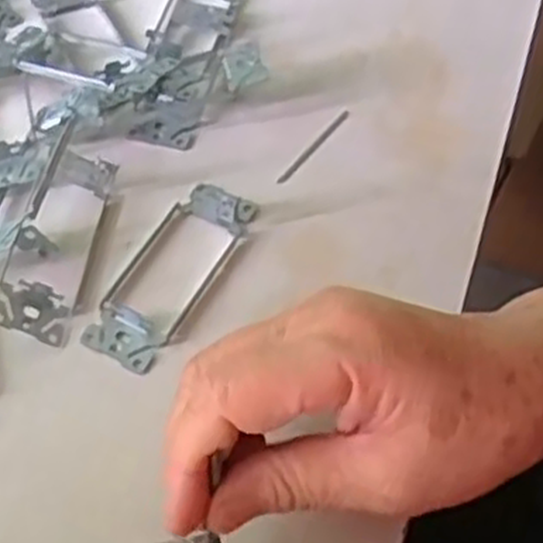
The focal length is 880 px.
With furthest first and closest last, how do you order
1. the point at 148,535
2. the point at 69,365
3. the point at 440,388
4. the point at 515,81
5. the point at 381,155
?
the point at 515,81, the point at 381,155, the point at 69,365, the point at 148,535, the point at 440,388

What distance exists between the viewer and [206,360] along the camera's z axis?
0.300 meters

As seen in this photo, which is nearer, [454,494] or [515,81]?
[454,494]

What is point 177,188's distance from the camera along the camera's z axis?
17.05 inches

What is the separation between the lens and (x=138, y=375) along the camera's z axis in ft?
1.220

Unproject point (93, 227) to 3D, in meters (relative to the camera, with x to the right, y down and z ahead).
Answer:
(-0.085, -0.021, 0.413)

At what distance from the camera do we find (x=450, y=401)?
11.04 inches

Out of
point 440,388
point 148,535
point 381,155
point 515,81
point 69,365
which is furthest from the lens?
point 515,81

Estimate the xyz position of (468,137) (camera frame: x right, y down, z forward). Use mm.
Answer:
(99, -68, 460)

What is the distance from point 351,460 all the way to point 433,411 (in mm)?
31

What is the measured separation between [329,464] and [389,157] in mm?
201

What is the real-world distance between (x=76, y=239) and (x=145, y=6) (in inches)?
6.66

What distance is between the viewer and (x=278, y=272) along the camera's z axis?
0.411m

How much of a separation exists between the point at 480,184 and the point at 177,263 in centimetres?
15.2

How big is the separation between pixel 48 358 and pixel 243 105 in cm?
17.5

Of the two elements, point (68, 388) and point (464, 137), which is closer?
point (68, 388)

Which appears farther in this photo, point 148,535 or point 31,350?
point 31,350

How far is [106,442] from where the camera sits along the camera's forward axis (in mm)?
356

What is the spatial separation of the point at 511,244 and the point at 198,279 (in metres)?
0.872

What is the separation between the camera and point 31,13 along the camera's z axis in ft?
1.625

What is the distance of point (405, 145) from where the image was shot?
0.454 metres

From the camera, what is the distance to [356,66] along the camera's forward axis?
48.6 cm

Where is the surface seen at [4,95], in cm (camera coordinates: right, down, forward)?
(-14.2, -9.4, 45.6)
